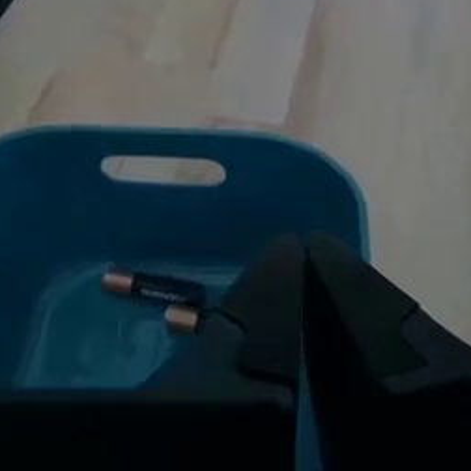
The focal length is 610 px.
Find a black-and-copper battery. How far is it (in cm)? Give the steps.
Location: (159, 288)
Edges: (103, 279), (204, 296)
Size in pixels = √((204 − 103)² + (296 − 279)²) = 102 px
Physical size ≈ 4.4 cm
Depth = focal length × physical size / size in pixels = 610 × 4.4 / 102 = 26.3 cm
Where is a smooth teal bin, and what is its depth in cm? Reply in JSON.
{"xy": [57, 223], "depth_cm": 24.6}
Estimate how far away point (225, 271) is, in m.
0.261
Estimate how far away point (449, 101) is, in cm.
33.0
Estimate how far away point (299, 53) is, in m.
0.359
